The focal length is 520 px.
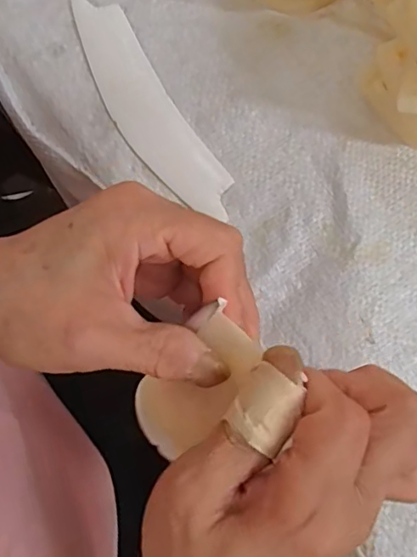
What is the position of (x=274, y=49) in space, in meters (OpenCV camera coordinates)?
(0.039, -0.136, 0.292)

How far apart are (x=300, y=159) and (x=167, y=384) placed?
14.3 centimetres

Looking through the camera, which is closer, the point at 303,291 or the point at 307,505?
the point at 307,505

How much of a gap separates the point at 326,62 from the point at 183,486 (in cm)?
23.6

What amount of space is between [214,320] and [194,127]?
14.1 cm

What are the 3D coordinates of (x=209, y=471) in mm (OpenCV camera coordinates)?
(1, 60, 174)

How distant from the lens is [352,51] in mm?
288

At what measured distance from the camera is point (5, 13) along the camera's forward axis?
0.981 ft

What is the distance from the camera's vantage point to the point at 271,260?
28.1 cm

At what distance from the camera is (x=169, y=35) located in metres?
0.293

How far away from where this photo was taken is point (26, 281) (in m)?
0.184

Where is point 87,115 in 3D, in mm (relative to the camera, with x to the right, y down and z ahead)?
(-69, -94, 292)

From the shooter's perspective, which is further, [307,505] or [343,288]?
[343,288]

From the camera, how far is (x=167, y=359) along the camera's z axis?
0.191m

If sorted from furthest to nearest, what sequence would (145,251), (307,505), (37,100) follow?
1. (37,100)
2. (145,251)
3. (307,505)

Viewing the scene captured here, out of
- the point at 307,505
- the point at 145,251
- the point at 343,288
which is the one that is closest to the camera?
the point at 307,505

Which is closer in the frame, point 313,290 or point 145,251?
point 145,251

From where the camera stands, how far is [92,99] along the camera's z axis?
0.293 metres

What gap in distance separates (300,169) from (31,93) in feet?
0.537

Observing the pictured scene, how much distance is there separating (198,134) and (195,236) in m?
0.125

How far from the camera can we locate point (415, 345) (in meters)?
0.273

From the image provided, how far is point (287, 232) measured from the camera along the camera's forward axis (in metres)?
0.282

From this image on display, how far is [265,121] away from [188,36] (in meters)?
0.069
